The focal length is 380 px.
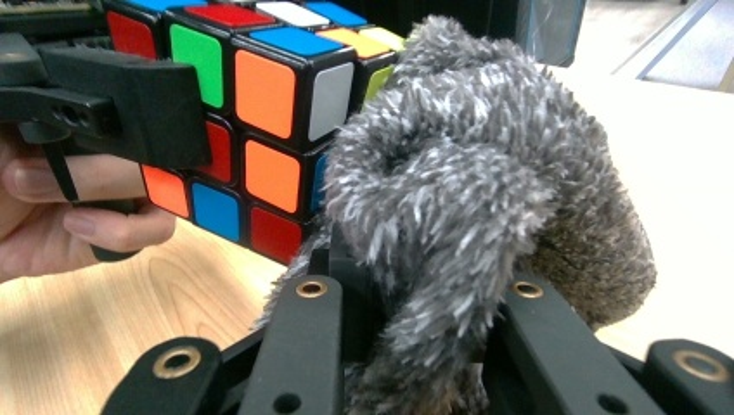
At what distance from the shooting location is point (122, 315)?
0.255 m

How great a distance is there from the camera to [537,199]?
0.073 meters

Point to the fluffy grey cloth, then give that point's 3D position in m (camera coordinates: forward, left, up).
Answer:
(485, 197), at (0.070, -0.022, 0.002)

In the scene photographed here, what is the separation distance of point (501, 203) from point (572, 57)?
6.855ft

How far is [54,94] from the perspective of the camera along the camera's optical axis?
0.089 meters

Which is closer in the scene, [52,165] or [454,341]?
[454,341]

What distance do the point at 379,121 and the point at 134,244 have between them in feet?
0.477

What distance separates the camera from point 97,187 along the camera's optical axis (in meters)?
0.153

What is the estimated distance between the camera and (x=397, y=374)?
6.9 cm

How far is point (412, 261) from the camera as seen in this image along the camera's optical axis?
7.2cm

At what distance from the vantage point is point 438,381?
68 mm

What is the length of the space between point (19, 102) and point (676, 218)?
33.4cm

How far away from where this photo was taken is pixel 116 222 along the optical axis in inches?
6.59

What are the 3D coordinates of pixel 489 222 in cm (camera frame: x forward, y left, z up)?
(6.9, -2.2, -0.3)

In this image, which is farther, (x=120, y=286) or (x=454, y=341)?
(x=120, y=286)

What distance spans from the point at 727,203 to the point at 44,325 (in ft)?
1.558

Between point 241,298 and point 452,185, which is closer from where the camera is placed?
point 452,185

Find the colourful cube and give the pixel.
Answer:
[262, 113]

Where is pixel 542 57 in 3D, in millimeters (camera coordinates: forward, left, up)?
(1663, -786, 665)
